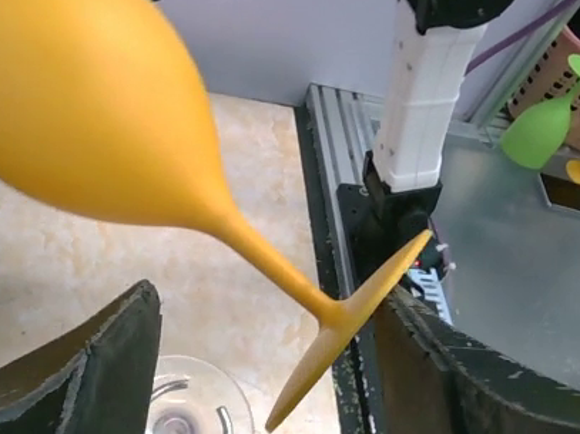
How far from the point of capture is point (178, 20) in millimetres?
778

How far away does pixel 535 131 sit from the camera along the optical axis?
2.932 feet

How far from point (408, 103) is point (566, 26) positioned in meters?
0.548

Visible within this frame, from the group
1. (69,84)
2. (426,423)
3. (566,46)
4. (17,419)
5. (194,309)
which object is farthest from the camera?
(566,46)

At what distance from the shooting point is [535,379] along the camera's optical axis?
8.5 centimetres

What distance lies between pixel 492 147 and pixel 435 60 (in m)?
0.545

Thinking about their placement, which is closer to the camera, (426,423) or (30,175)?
(426,423)

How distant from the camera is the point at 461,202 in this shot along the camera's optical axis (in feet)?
2.677

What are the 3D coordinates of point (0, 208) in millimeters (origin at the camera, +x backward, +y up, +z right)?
(-575, 9, -308)

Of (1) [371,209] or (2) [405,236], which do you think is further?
(1) [371,209]

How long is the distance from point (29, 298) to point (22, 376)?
19.32 inches

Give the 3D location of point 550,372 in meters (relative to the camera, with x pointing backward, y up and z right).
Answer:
(-0.666, -0.183, 0.307)

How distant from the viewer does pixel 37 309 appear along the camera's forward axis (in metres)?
0.519

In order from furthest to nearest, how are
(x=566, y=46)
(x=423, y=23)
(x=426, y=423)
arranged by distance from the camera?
(x=566, y=46), (x=423, y=23), (x=426, y=423)

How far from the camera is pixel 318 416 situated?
21.43 inches

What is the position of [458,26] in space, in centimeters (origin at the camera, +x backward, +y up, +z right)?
(-39.7, 13.4, 11.8)

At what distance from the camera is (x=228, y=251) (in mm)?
637

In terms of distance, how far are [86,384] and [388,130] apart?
0.475m

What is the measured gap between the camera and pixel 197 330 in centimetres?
56.1

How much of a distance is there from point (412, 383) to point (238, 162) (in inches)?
25.49

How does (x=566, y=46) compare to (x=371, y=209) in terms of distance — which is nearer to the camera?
(x=371, y=209)

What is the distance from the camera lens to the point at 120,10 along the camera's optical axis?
0.178m
